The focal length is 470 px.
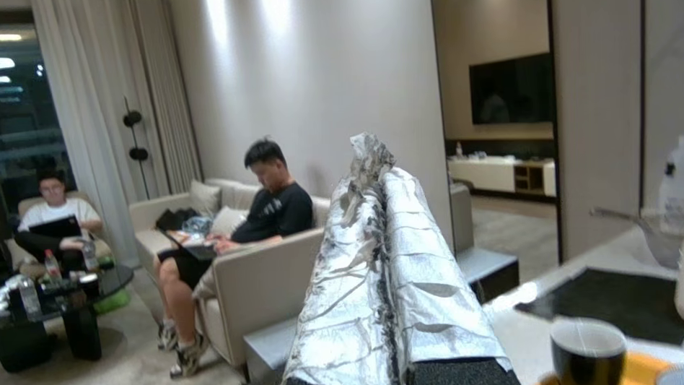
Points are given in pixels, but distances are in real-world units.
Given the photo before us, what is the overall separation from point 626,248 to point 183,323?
6.917 feet

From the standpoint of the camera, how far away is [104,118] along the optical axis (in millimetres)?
4306

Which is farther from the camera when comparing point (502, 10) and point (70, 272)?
point (70, 272)

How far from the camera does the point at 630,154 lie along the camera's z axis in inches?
53.79

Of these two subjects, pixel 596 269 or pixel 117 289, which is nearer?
pixel 596 269

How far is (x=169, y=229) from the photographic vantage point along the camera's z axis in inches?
160.69

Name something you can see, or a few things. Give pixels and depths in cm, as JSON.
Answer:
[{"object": "mug", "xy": [588, 362], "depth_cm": 59.7}]

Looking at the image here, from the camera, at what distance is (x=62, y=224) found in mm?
3534

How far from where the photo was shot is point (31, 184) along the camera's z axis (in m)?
4.209

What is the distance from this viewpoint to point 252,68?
332.6 centimetres

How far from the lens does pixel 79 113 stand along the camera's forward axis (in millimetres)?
4196

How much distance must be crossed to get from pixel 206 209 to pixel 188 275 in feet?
5.619

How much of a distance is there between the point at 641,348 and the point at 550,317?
162 mm

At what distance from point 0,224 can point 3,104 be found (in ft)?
3.417

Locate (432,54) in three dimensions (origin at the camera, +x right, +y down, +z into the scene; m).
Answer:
(0.354, -0.544, 1.893)

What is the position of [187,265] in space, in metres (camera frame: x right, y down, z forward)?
(-0.802, 0.378, 2.418)

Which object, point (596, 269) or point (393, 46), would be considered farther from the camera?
point (393, 46)

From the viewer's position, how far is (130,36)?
4304 mm
